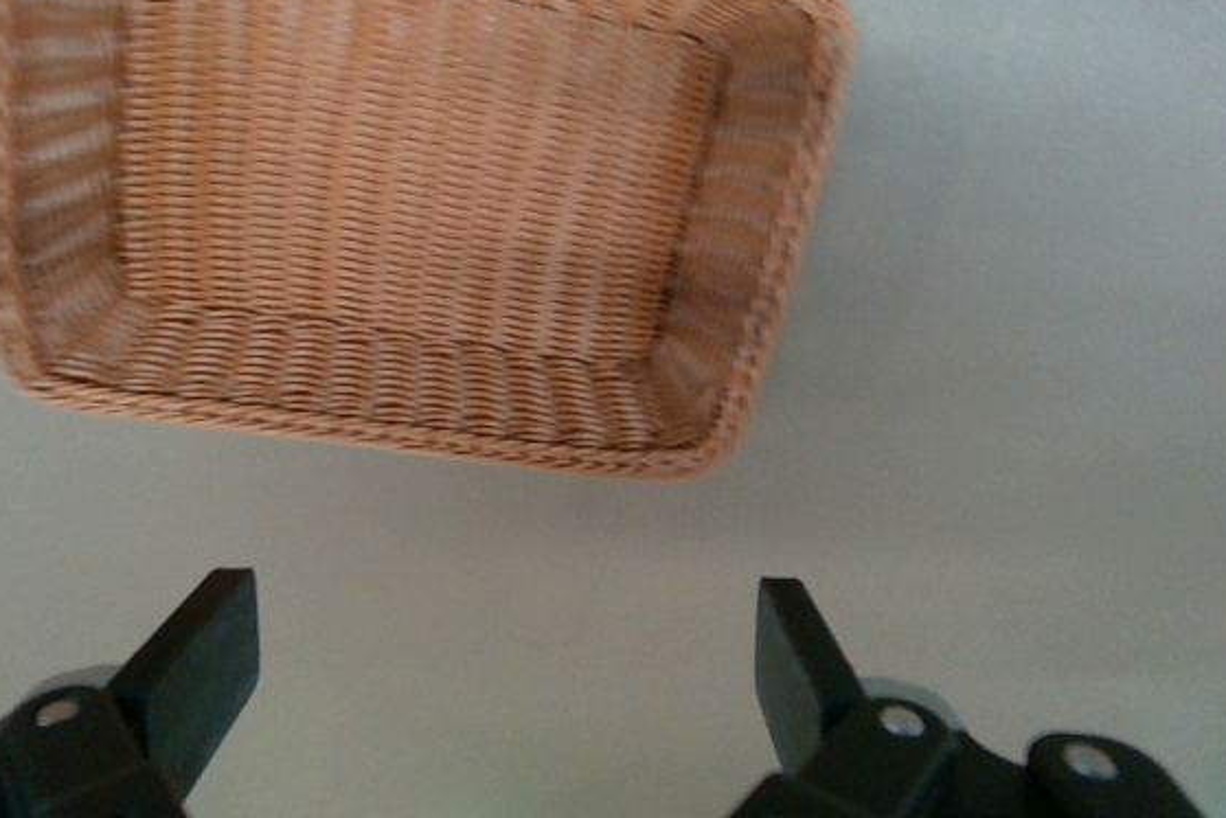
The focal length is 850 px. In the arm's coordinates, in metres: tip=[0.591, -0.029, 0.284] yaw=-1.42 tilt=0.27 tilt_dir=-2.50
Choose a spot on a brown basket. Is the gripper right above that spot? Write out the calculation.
Brown basket: pixel (371, 150)
Going straight down, the gripper lands at: (468, 251)
Error right in the image ~ -0.043 m
Error up in the image ~ 0.053 m
Image right, in the arm's axes = (cos(yaw), sin(yaw)) = (cos(-1.42), sin(-1.42)) = (0.150, -0.989)
Image up, in the arm's axes = (-sin(yaw), cos(yaw)) = (0.989, 0.150)
Move = error right * image right + error up * image up = -0.043 * (0.150, -0.989) + 0.053 * (0.989, 0.150) = (0.046, 0.050) m
Target = tip + move = (0.591, -0.029) + (0.046, 0.050) = (0.637, 0.021) m
Length of the move = sqrt(0.046**2 + 0.050**2) = 0.068 m
Lined up (within 0.02 m)? 0.068 >= 0.02, so no
